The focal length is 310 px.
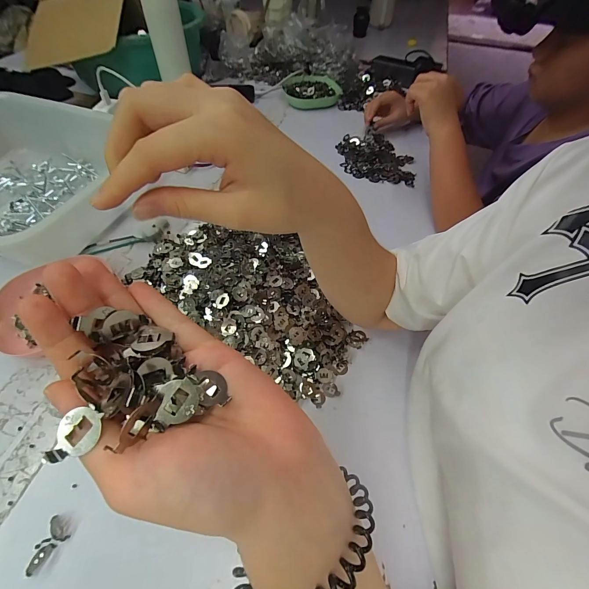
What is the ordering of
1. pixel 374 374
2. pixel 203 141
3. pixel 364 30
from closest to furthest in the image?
1. pixel 203 141
2. pixel 374 374
3. pixel 364 30

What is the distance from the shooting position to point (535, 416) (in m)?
0.170

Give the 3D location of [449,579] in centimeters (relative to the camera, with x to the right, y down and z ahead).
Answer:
(12.2, 22.4, 24.3)

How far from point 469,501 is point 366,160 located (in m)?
0.590

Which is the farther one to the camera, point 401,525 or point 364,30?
point 364,30

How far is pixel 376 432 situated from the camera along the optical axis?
322 millimetres

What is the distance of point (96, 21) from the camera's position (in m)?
0.732

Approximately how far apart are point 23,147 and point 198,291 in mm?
529

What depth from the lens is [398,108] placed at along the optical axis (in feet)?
2.115

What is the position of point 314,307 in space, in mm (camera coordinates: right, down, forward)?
(26, 17, 396)

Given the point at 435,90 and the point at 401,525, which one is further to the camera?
the point at 435,90

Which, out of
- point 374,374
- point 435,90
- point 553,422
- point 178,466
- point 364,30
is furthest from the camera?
point 364,30

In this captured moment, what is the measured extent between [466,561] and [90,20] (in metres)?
1.122

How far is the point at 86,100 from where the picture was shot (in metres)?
0.781

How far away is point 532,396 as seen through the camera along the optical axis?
0.174 metres

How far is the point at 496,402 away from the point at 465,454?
1.53 inches

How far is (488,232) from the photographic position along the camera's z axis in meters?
0.230

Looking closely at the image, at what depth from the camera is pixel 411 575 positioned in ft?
0.845

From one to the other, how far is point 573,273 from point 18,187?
0.742m

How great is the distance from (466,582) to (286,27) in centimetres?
112.0

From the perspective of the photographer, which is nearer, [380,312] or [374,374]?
[380,312]

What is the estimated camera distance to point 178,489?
0.103m

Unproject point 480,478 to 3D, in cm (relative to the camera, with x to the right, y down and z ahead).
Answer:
(10.9, 10.8, 18.2)
